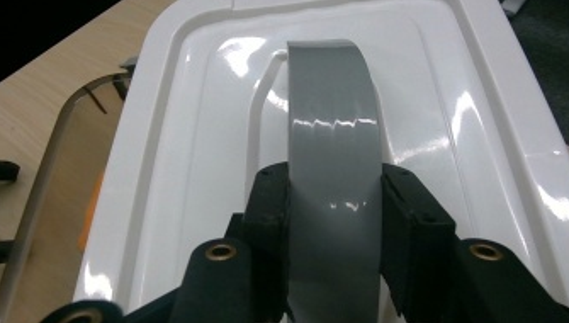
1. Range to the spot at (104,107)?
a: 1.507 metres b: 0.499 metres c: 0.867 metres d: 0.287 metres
d
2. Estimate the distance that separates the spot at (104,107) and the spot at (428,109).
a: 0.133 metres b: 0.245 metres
b
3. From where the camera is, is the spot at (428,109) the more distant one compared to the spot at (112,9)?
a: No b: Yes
a
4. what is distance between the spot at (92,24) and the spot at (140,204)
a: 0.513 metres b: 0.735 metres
a
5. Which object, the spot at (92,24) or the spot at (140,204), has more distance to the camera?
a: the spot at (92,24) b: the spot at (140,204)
a
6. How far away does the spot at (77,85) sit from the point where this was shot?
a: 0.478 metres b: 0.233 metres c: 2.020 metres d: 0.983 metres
a
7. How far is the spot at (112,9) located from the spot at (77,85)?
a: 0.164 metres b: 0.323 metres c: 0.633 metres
a
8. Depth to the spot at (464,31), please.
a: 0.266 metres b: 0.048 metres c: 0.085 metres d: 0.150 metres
d
